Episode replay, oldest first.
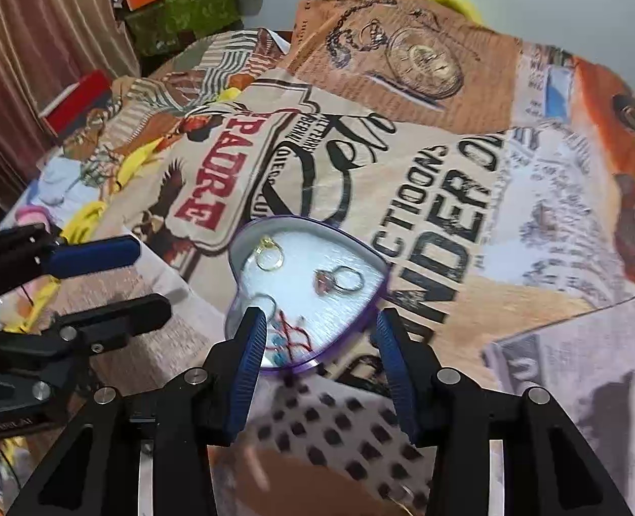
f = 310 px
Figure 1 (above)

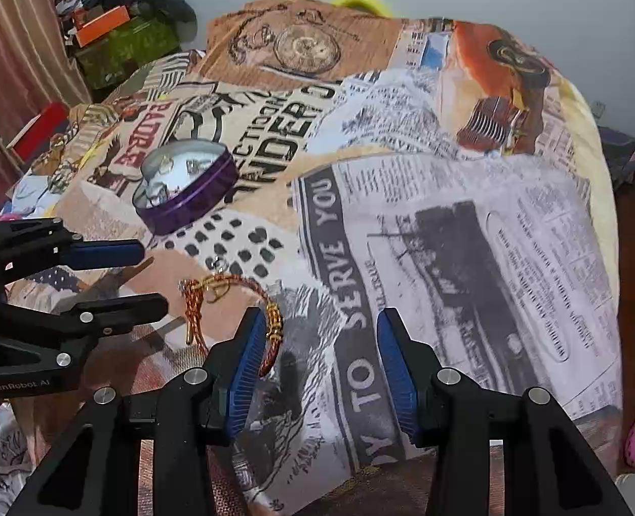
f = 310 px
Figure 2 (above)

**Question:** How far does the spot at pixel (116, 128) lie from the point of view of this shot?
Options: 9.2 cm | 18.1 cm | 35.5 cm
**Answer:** 35.5 cm

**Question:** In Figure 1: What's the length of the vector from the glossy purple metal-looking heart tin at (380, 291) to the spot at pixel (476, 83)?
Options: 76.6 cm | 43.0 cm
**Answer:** 43.0 cm

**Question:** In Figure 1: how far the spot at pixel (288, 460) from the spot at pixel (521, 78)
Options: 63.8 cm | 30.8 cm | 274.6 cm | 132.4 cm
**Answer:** 63.8 cm

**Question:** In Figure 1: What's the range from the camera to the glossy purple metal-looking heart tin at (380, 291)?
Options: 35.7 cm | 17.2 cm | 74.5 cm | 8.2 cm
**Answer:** 17.2 cm

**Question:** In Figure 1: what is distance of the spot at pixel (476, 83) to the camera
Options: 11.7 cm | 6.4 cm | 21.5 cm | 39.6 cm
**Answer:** 39.6 cm

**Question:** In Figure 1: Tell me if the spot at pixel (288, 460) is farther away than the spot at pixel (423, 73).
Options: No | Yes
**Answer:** No

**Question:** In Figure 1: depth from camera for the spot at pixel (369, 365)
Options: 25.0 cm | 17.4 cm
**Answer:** 17.4 cm

